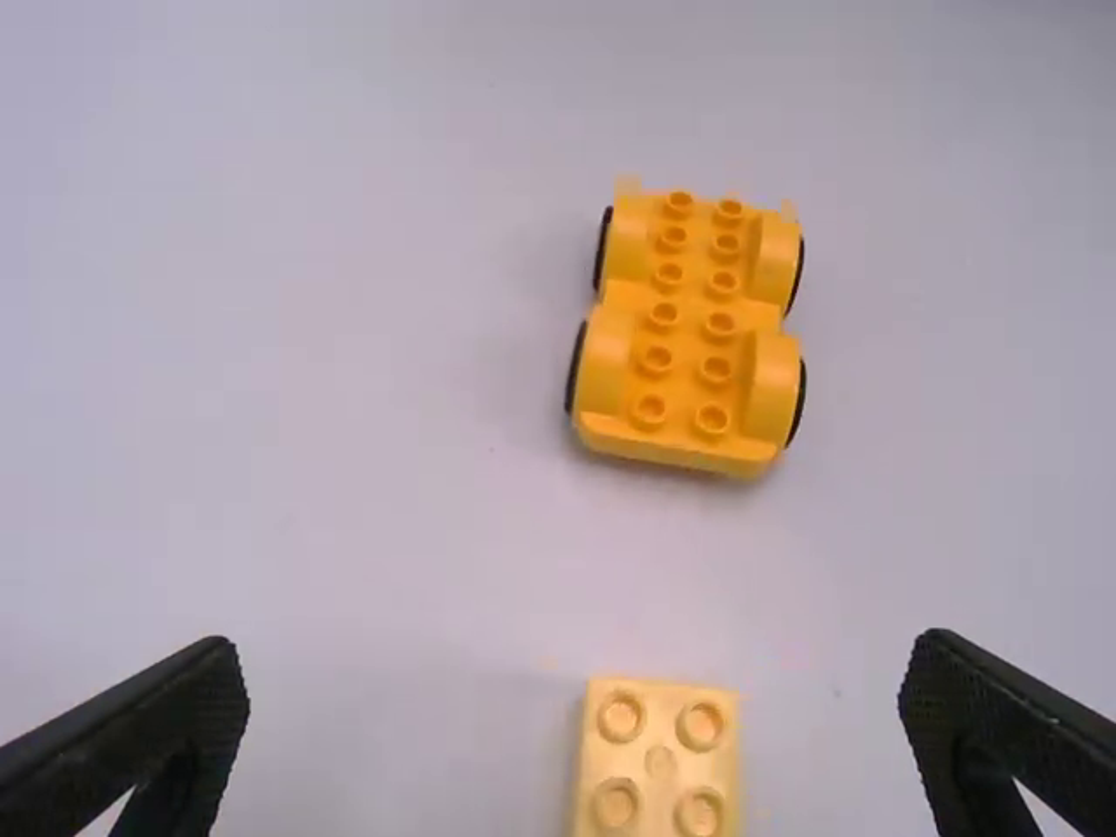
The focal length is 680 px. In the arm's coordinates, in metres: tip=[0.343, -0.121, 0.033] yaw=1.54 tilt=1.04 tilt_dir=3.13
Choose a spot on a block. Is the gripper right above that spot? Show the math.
Block: at (660, 759)
Going straight down, the gripper lands at: (583, 736)
Error right in the image ≈ 0.015 m
Error up in the image ≈ -0.005 m
Image right, in the arm's axes = (cos(yaw), sin(yaw)) = (cos(1.54), sin(1.54)) = (0.031, 1.000)
Image up, in the arm's axes = (-sin(yaw), cos(yaw)) = (-1.000, 0.031)
Move = error right * image right + error up * image up = 0.015 * (0.031, 1.000) + (-0.005) * (-1.000, 0.031) = (0.005, 0.015) m
New position = tip + move = (0.343, -0.121) + (0.005, 0.015) = (0.348, -0.106) m
Length of the move = sqrt(0.005^2 + 0.015^2) = 0.016 m
Lined up (within 0.02 m)? 0.016 < 0.02, so yes
